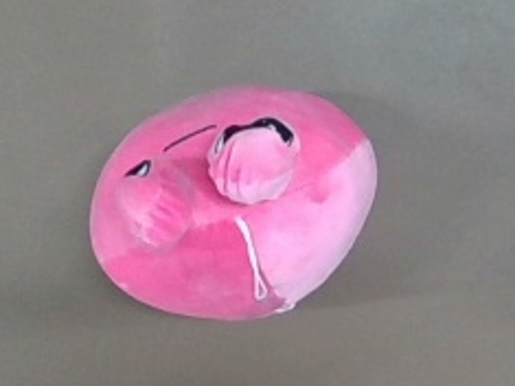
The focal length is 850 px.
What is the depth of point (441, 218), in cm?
63.1
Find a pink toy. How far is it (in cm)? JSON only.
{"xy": [231, 200], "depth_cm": 47.7}
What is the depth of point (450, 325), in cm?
64.8
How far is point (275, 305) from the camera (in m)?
0.543
